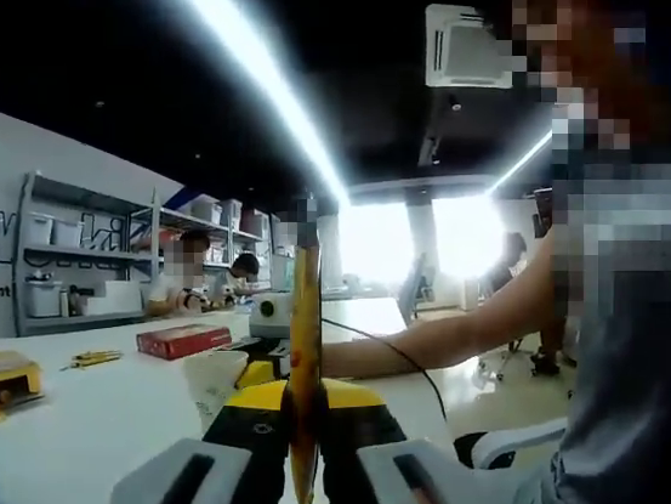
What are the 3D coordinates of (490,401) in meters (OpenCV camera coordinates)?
(1.114, 1.009, 1.317)

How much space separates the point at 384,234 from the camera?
5191 mm

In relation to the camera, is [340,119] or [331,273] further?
[331,273]

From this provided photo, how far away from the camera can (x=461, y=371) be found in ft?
6.455

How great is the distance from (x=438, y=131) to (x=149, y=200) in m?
4.149

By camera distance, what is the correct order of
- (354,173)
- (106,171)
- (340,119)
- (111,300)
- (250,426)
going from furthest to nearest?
(354,173) > (340,119) > (106,171) > (111,300) > (250,426)

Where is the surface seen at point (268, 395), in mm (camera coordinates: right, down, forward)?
(-26, 58, 89)

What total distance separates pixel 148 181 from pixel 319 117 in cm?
241.3

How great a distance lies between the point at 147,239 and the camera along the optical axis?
7.952ft

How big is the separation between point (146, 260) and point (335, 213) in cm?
399.4

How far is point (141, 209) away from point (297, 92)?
213.5cm

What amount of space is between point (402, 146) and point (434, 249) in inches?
87.95

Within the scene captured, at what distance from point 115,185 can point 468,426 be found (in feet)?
13.030

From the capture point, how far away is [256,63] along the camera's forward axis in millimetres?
1625

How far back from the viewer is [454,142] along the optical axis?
11.605 ft

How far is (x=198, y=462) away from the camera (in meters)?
0.044

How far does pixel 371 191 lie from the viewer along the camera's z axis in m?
5.167

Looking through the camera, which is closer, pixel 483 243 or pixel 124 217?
pixel 124 217

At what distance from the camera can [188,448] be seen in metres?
0.048

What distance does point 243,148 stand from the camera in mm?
3221

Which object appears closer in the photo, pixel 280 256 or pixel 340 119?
pixel 280 256

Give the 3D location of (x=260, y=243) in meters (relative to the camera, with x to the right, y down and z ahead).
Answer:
(-1.470, -0.173, 4.879)

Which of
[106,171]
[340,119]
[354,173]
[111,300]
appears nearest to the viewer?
[111,300]
